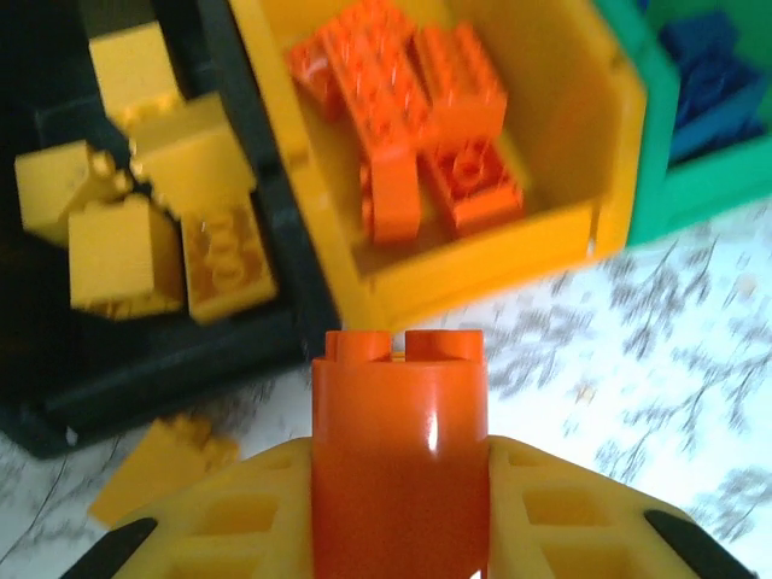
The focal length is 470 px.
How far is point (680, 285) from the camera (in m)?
0.223
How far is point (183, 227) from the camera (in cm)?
20.2
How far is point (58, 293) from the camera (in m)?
0.199
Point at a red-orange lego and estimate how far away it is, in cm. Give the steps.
Pixel: (401, 425)
Edges: (312, 456), (487, 453)
Apparent span = sqrt((487 - 312)^2 + (456 - 453)^2) = 175 px
Actual span ≈ 3.0 cm
Distance = focal length * actual span / apparent span = 470 * 3.0 / 175 = 8.1 cm
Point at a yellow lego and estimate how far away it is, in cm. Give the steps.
Pixel: (63, 177)
Edges: (22, 218), (101, 150)
Apparent span = sqrt((101 - 22)^2 + (218 - 150)^2) = 104 px
Actual span ≈ 4.1 cm
Distance = focal length * actual span / apparent span = 470 * 4.1 / 104 = 18.5 cm
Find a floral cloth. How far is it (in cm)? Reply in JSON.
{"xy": [631, 368], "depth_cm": 21.3}
